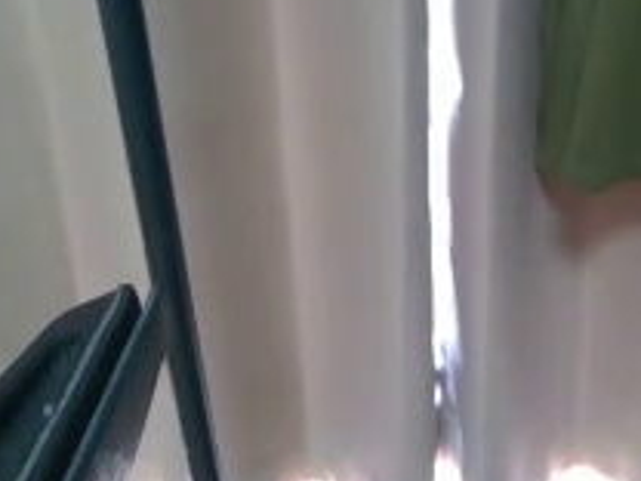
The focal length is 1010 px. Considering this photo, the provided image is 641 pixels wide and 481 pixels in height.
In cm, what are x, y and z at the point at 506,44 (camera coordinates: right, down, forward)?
(12.6, -13.1, 68.9)

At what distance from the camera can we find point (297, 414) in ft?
3.08

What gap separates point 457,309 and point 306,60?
0.23 m

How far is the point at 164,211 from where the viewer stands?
59.8 cm

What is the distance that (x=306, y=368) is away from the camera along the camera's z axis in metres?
0.91

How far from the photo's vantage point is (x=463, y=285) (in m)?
0.80

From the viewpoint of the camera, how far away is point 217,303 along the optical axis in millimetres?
855

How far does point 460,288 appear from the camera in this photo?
0.80 meters

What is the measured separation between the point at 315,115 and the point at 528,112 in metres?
0.16

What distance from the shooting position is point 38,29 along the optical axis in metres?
0.75

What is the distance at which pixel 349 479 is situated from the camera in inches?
37.34

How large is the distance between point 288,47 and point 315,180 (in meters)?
0.10

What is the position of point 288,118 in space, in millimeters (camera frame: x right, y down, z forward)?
(-22, -90, 783)

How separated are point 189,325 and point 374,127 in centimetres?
20.4

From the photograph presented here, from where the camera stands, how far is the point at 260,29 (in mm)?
750

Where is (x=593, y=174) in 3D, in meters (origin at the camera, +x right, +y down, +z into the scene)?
(0.184, -0.045, 0.674)

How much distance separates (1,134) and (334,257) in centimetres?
26.3
